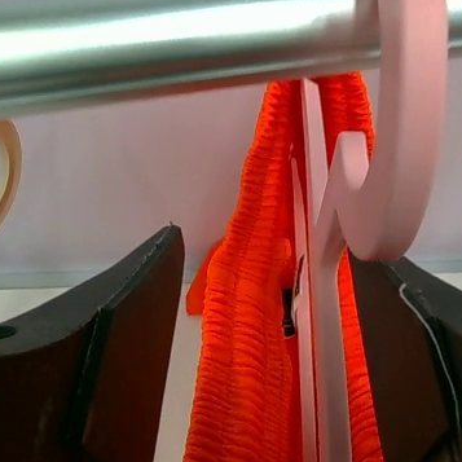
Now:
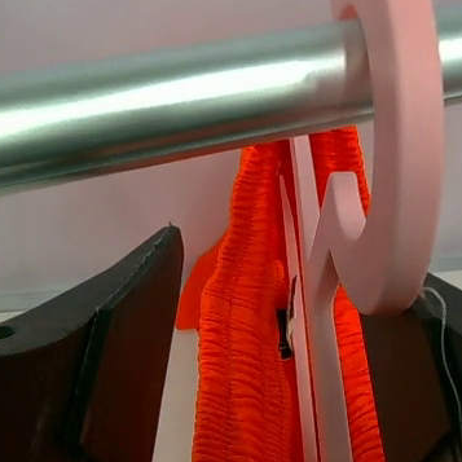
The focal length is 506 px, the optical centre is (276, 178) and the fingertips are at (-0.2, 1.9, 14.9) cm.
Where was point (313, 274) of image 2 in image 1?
[319, 237]
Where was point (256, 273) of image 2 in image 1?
[264, 248]
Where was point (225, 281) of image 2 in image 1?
[233, 254]
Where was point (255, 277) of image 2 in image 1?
[263, 252]
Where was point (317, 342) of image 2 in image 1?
[321, 309]
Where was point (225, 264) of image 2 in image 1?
[234, 237]
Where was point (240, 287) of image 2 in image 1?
[247, 261]
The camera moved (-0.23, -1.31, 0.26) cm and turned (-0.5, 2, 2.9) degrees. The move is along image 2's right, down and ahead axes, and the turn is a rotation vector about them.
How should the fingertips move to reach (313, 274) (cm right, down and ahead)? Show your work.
Same point in image 1: (319, 237)
Lens distortion: small
Corrected for the turn = (319, 237) rotated by (0.5, -2, -2.9) degrees = (304, 231)
Shift in y = 231 - 274 = -43 px
Pixels from centre = 231 - 178 = 53 px
Depth = (focal length * move down - pixels from centre * move ahead) / shift = (506 * (-1.31) - 53 * 0.26) / (-43) = (-662.86 - 13.78) / (-43) = -676.64 / (-43) = 15.7 cm
Right of the camera = (x - centre x) * depth / focal length = (313 - 276) * 15.7 / 506 = 1.1 cm
Down from the camera = (y - centre y) * depth / focal length = (274 - 178) * 15.7 / 506 = 3.0 cm
Offset = (right, down, depth) - fingertips = (1.1, 3.0, 15.7) - (-0.2, 1.9, 14.9) = (1.3, 1.1, 0.8) cm
Between the fingers? maybe
